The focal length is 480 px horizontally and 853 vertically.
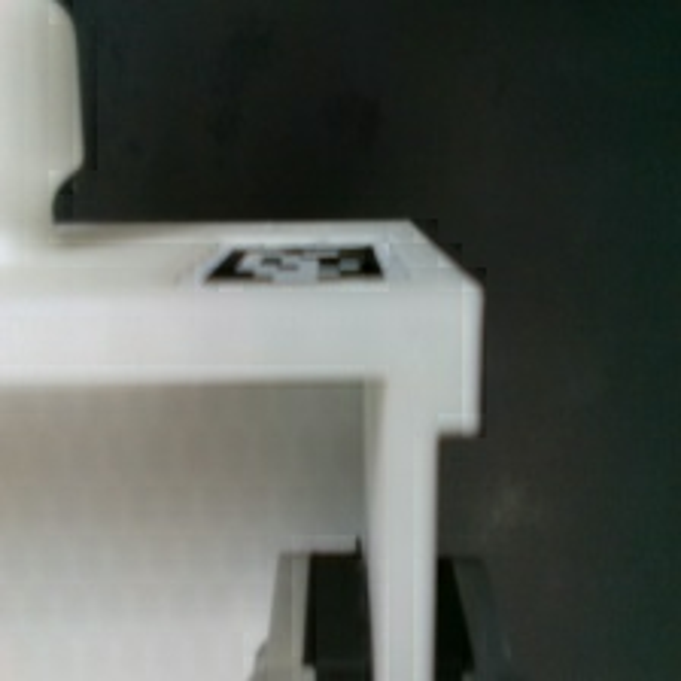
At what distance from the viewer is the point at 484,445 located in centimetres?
13.8

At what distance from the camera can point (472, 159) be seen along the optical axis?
122 millimetres

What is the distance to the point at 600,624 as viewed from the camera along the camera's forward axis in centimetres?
15.0

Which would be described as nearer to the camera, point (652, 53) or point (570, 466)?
point (652, 53)

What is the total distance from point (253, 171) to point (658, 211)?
4.10 inches

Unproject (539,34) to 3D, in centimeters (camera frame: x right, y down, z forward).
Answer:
(4.7, -4.1, 11.6)

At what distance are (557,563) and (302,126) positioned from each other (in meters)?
0.104

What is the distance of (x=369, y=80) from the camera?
0.118m

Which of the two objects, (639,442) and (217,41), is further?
(639,442)

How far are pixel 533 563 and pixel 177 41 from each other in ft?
0.421

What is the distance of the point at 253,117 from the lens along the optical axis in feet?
0.393

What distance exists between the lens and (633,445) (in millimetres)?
138

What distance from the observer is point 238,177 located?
0.123 meters

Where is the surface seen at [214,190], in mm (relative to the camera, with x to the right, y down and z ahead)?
(-34, -21, 123)

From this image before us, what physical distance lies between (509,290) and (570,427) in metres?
0.030

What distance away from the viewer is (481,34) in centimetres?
11.6

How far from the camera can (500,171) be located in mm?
122

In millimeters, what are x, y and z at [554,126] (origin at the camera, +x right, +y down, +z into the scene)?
(52, -29, 120)

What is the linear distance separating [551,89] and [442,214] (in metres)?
0.031

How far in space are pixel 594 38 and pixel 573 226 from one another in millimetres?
26
